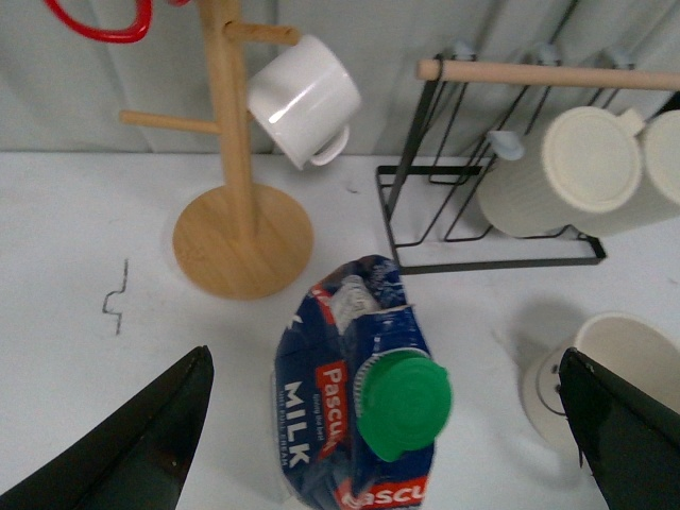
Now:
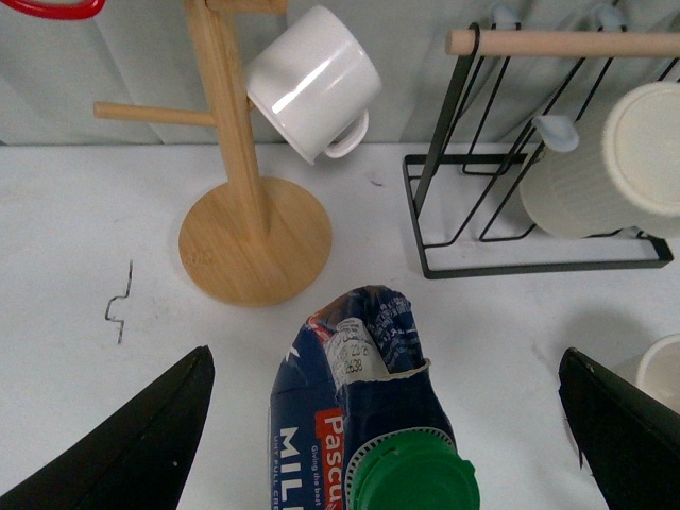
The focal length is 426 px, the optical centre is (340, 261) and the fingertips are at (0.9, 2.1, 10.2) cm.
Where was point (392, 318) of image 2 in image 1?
[384, 274]
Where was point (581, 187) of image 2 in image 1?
[527, 191]
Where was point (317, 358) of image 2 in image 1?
[317, 321]
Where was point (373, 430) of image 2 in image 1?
[375, 350]
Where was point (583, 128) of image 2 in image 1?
[527, 141]
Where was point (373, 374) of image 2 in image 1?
[374, 310]
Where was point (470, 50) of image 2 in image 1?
[435, 76]
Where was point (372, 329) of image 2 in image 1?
[368, 285]
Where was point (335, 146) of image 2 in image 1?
[318, 155]
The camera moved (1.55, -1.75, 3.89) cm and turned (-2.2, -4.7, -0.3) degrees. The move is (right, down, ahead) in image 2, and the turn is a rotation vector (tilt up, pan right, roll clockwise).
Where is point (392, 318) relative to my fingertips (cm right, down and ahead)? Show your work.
Match in image 1: (384, 274)
Lens distortion: small
Without the rotation = (384, 274) rotated by (2.2, 4.7, 0.3) degrees = (420, 258)
Shift in y = 258 - 318 = -60 px
Pixels from centre = 258 - 261 = -3 px
Depth = (focal length * move down - pixels from centre * move ahead) / shift = (426 * (-1.75) - (-3) * 3.89) / (-60) = (-745.5 - (-11.67)) / (-60) = -733.83 / (-60) = 12.2 cm
Right of the camera = (x - centre x) * depth / focal length = (392 - 340) * 12.2 / 426 = 1.5 cm
Down from the camera = (y - centre y) * depth / focal length = (318 - 261) * 12.2 / 426 = 1.6 cm
Offset = (right, down, depth) - fingertips = (1.5, 1.6, 12.2) - (0.9, 2.1, 10.2) = (0.6, -0.5, 2.0) cm
Between the fingers? no
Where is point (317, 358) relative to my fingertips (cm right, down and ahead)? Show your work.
Match in image 1: (317, 321)
Lens distortion: small
Without the rotation = (317, 321) rotated by (2.2, 4.7, 0.3) degrees = (352, 304)
Shift in y = 304 - 358 = -54 px
Pixels from centre = 304 - 261 = 43 px
Depth = (focal length * move down - pixels from centre * move ahead) / shift = (426 * (-1.75) - 43 * 3.89) / (-54) = (-745.5 - 167.27) / (-54) = -912.77 / (-54) = 16.9 cm
Right of the camera = (x - centre x) * depth / focal length = (317 - 340) * 16.9 / 426 = -0.9 cm
Down from the camera = (y - centre y) * depth / focal length = (358 - 261) * 16.9 / 426 = 3.8 cm
Offset = (right, down, depth) - fingertips = (-0.9, 3.8, 16.9) - (0.9, 2.1, 10.2) = (-1.8, 1.7, 6.7) cm
Between the fingers? no
